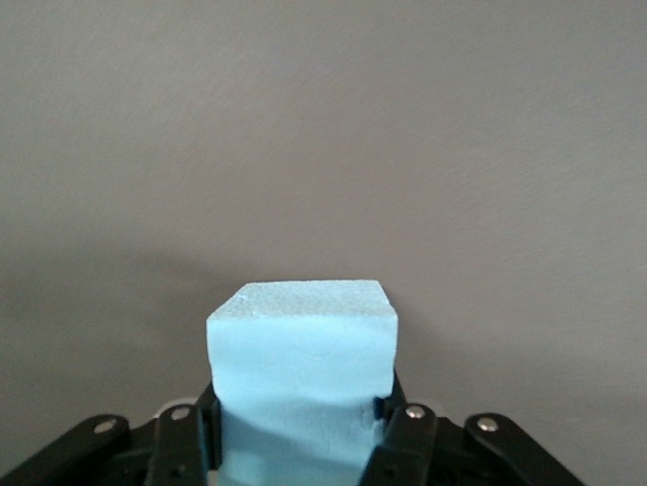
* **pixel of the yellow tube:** Not found.
